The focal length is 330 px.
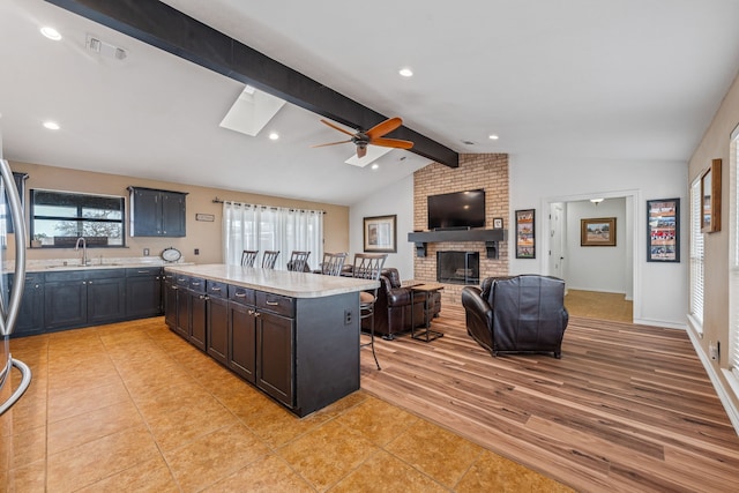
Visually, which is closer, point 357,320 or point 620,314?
point 357,320

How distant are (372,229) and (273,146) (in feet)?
13.3

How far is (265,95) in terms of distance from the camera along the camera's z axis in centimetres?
453

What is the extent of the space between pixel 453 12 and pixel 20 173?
587 cm

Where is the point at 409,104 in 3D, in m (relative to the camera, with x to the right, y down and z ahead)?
(0.49, -1.76, 4.06)

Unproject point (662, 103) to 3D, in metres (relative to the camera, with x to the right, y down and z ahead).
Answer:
(2.57, -1.25, 2.87)

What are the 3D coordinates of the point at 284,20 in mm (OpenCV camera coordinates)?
(-654, -1744, 2523)

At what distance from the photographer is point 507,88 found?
10.4 feet

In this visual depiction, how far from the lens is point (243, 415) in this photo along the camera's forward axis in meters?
2.40

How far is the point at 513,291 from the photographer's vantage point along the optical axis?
3.46 metres

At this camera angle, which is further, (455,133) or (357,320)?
(455,133)

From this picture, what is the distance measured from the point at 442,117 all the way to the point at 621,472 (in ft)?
13.0

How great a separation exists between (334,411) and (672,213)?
17.8 feet

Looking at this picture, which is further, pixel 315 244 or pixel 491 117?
pixel 315 244

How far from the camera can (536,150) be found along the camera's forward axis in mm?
5500

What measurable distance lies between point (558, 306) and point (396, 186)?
18.1ft

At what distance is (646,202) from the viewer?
16.1 feet

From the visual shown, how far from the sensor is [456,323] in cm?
507

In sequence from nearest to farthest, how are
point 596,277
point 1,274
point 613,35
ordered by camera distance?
1. point 1,274
2. point 613,35
3. point 596,277

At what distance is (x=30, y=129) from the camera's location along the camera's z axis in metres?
3.98

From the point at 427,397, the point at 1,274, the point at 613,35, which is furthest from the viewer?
the point at 427,397

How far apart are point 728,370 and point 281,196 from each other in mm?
7566

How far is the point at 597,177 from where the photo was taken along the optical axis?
5355 mm
